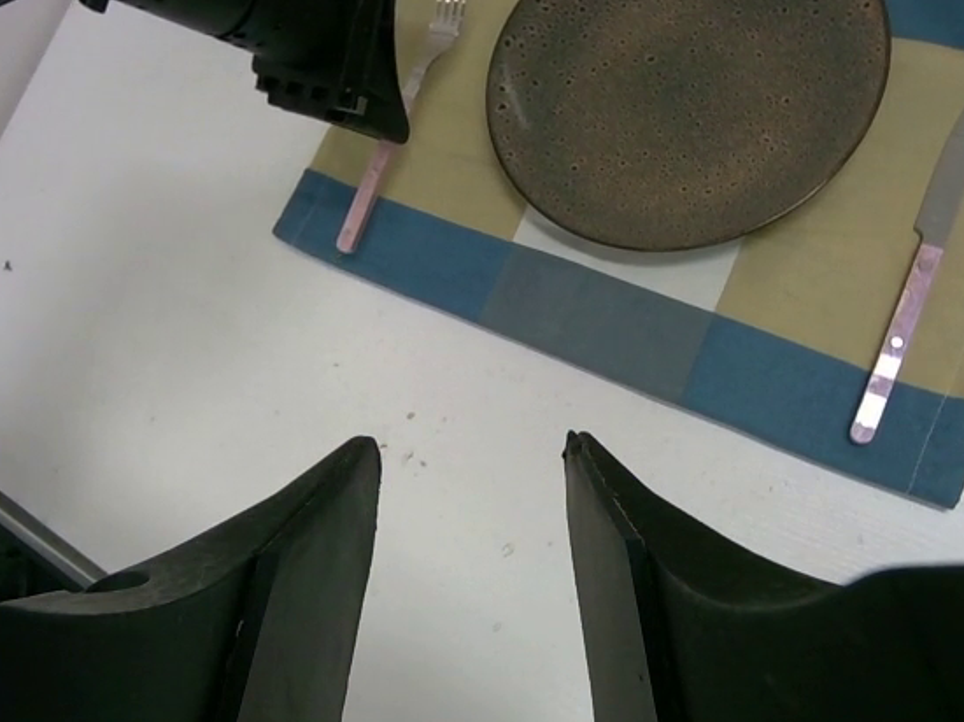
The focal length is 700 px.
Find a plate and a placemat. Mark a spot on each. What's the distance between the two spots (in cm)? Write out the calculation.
Plate: at (686, 81), depth ≈ 43.7 cm
Placemat: at (756, 332), depth ≈ 39.4 cm
Difference across the image ≈ 16.3 cm
Depth difference = 43.7 - 39.4 = 4.3 cm
Total distance = √(difference across the image² + depth difference²) = √(16.3² + 4.3²) = 16.9 cm
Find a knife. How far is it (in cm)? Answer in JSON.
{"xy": [957, 160], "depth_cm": 38.1}
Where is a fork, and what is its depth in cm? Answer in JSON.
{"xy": [444, 30], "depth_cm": 51.2}
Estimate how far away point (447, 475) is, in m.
0.443
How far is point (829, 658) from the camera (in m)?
0.038
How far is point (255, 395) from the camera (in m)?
0.504
